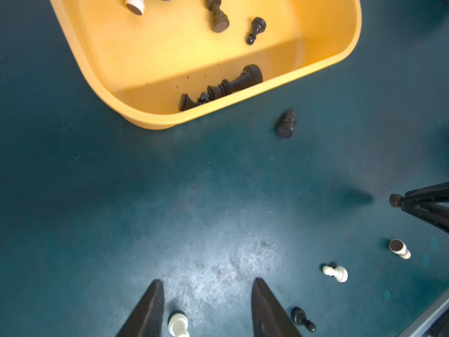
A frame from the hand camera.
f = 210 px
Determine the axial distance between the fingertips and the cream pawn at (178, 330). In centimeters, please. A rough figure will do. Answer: 4 cm
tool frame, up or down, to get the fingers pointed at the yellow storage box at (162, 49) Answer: up
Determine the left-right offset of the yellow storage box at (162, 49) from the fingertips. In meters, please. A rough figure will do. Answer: left 0.04 m
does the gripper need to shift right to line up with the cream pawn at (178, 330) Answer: no
